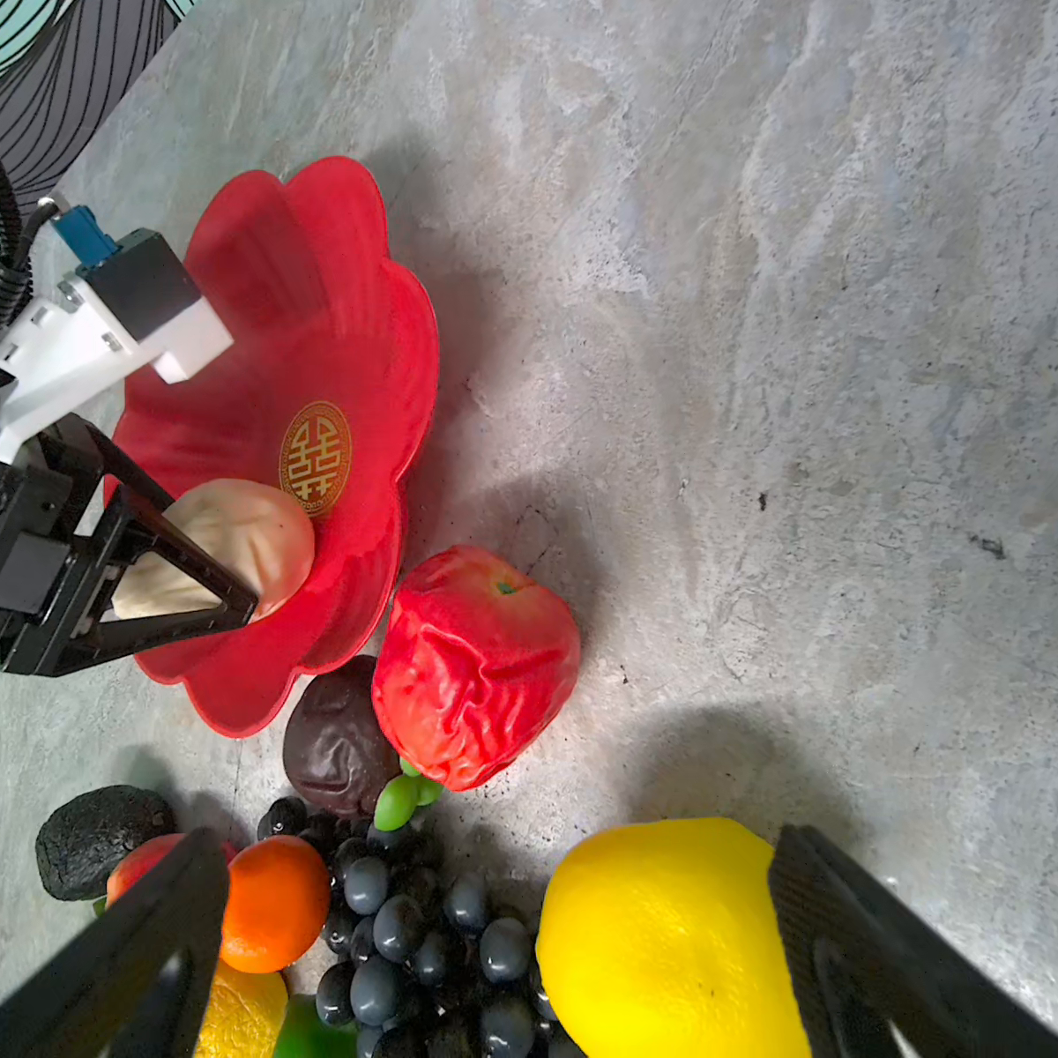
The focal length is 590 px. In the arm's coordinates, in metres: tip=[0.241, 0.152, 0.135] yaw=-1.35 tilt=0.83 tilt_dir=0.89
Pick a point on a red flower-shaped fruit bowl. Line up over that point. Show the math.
Red flower-shaped fruit bowl: at (306, 413)
Spot straight below the gripper: (708, 732)
Gap right in the picture ≈ -0.209 m
Gap up in the picture ≈ 0.143 m
Picture right, in the arm's axes = (cos(yaw), sin(yaw)) = (cos(-1.35), sin(-1.35)) = (0.219, -0.976)
Picture up, in the arm's axes = (-sin(yaw), cos(yaw)) = (0.976, 0.219)
Move = gap right × picture right + gap up × picture up = -0.209 × (0.219, -0.976) + 0.143 × (0.976, 0.219) = (0.094, 0.235) m
New position = tip + move = (0.241, 0.152) + (0.094, 0.235) = (0.335, 0.387) m
Distance to move = √(0.094² + 0.235²) = 0.253 m
Lined up already (within 0.02 m)? 0.253 ≥ 0.02, so no
